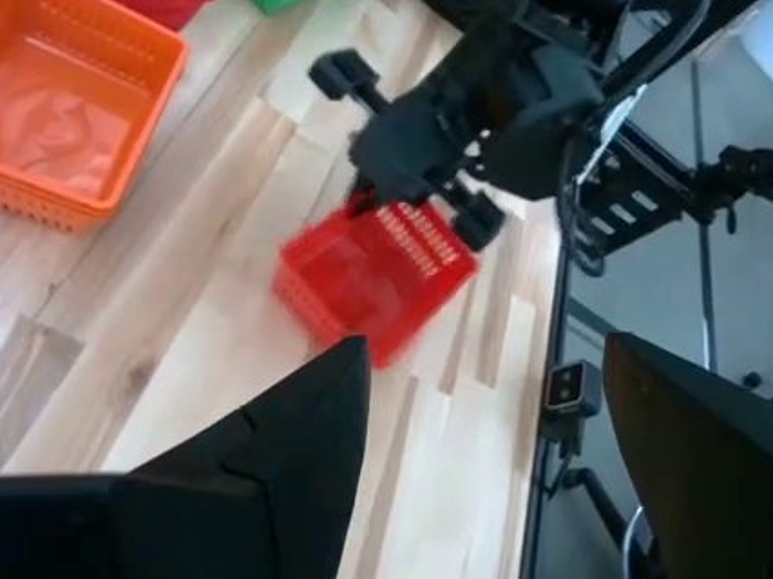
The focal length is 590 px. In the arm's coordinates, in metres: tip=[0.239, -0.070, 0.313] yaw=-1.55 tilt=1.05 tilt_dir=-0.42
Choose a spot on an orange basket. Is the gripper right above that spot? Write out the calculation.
Orange basket: pixel (19, 114)
Spot straight below the gripper: (116, 534)
Offset right in the picture ≈ -0.130 m
Offset up in the picture ≈ 0.251 m
Picture right, in the arm's axes = (cos(yaw), sin(yaw)) = (cos(-1.55), sin(-1.55)) = (0.021, -1.000)
Picture up, in the arm's axes = (-sin(yaw), cos(yaw)) = (1.000, 0.021)
Move = offset right × picture right + offset up × picture up = -0.130 × (0.021, -1.000) + 0.251 × (1.000, 0.021) = (0.248, 0.135) m
New position = tip + move = (0.239, -0.070) + (0.248, 0.135) = (0.487, 0.065) m
Length of the move = √(0.248² + 0.135²) = 0.282 m
Lined up (within 0.02 m)? 0.282 ≥ 0.02, so no
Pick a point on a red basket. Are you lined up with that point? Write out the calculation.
Red basket: pixel (373, 270)
Spot straight below the gripper: (116, 534)
Offset right in the picture ≈ 0.147 m
Offset up in the picture ≈ 0.218 m
Picture right, in the arm's axes = (cos(yaw), sin(yaw)) = (cos(-1.55), sin(-1.55)) = (0.021, -1.000)
Picture up, in the arm's axes = (-sin(yaw), cos(yaw)) = (1.000, 0.021)
Move = offset right × picture right + offset up × picture up = 0.147 × (0.021, -1.000) + 0.218 × (1.000, 0.021) = (0.221, -0.142) m
New position = tip + move = (0.239, -0.070) + (0.221, -0.142) = (0.460, -0.212) m
Length of the move = √(0.221² + (-0.142)²) = 0.263 m
Lined up (within 0.02 m)? 0.263 ≥ 0.02, so no
